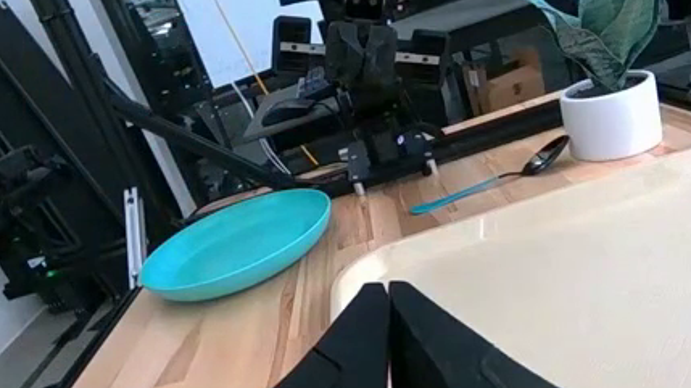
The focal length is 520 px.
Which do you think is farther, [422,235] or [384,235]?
[384,235]

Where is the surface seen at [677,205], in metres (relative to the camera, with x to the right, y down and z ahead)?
(0.279, 0.010, 0.437)

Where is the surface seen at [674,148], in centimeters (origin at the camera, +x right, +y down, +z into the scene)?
(34.3, -4.7, 54.5)

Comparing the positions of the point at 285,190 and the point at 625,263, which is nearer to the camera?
the point at 625,263

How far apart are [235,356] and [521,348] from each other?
0.790 feet

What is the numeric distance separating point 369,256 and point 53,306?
293.2 cm

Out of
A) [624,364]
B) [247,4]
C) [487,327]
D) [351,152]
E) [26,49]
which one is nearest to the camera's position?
[624,364]

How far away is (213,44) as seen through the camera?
3.087 m

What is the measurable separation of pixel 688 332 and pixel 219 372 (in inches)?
13.44

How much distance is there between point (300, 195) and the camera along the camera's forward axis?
0.707 metres

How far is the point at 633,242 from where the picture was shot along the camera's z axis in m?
0.410

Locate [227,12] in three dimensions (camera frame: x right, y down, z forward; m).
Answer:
(-0.670, -1.037, 3.010)

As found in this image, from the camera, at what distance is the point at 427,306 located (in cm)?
9.1

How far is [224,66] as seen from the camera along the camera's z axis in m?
3.126

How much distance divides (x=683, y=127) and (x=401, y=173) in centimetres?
33.7

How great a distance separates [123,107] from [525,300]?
579mm

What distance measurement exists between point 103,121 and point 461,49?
0.692m

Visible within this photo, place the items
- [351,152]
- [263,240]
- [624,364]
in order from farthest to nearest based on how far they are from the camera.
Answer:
[351,152] > [263,240] > [624,364]

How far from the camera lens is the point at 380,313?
87mm

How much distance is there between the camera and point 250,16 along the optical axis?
3.009 meters

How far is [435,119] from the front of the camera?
3.611 feet

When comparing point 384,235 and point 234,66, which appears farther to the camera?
point 234,66

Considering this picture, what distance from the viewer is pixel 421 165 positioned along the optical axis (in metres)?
0.726
